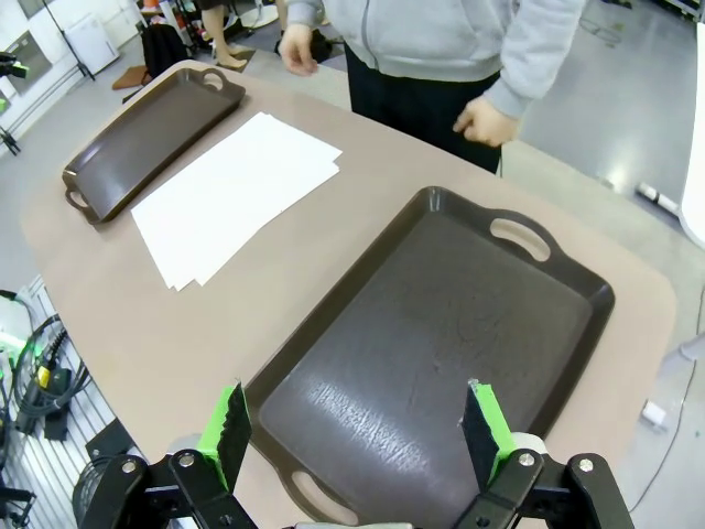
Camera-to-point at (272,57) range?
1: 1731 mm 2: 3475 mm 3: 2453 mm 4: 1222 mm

3

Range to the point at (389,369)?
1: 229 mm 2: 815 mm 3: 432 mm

3

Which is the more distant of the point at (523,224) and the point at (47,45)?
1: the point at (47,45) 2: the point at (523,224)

1

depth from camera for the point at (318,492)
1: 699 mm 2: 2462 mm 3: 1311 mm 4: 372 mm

4

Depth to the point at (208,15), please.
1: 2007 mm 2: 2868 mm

1

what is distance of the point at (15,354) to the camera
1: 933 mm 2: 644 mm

2

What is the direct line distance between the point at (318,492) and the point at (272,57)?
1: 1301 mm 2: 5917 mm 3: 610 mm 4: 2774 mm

4

